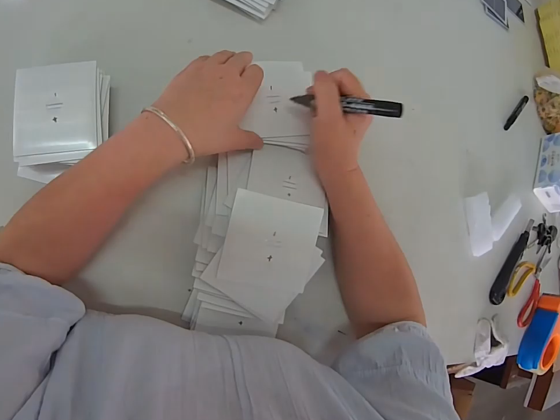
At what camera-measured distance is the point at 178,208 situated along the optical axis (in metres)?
0.37

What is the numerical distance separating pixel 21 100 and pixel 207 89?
19.2cm

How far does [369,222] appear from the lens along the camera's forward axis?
0.37m

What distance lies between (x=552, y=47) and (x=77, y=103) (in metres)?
0.98

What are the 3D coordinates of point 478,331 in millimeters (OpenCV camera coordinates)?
(326, 214, 505)

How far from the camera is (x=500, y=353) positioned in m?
0.49

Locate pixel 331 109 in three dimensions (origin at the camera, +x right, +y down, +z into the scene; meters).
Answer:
(0.048, -0.093, 0.321)

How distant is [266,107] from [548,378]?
0.93m

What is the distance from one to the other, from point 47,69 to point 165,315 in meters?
0.28

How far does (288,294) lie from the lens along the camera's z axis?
0.36 m

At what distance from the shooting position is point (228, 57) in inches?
12.96

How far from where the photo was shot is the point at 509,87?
1.895 ft

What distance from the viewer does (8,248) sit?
245 millimetres

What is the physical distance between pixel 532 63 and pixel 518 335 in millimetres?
590

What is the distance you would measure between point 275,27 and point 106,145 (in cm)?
26.7

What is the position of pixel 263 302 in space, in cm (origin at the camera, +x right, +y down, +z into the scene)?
(-1.6, 9.4, 35.4)

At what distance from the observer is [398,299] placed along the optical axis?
371 mm

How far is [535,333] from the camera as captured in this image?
531 mm
